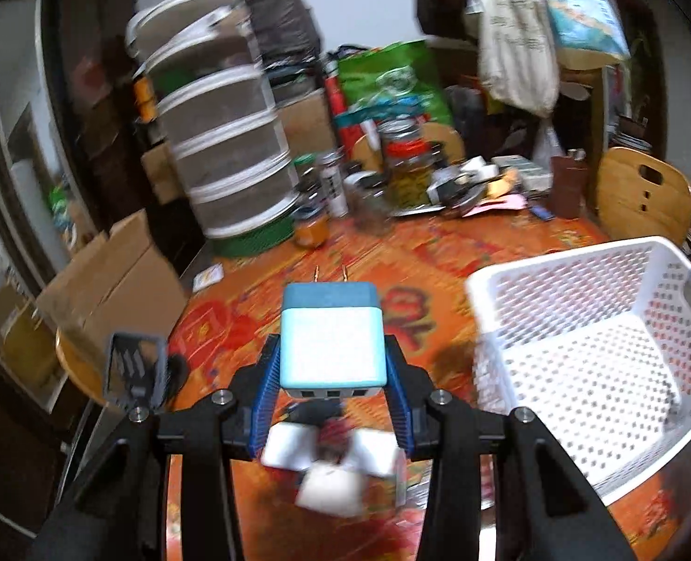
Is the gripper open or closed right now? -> It is closed on the object between its fingers.
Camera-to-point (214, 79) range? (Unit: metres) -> 0.380 meters.
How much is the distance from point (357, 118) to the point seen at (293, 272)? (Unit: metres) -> 0.724 meters.
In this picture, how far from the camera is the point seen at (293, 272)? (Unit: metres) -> 0.514 meters.
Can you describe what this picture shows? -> A black and blue gripper holds a small teal and pale blue plug-in charger above a cluttered table with an orange patterned cover, a white perforated basket, jars and a stack of round tiers.
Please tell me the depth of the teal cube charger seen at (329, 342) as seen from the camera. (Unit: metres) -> 0.104 meters.
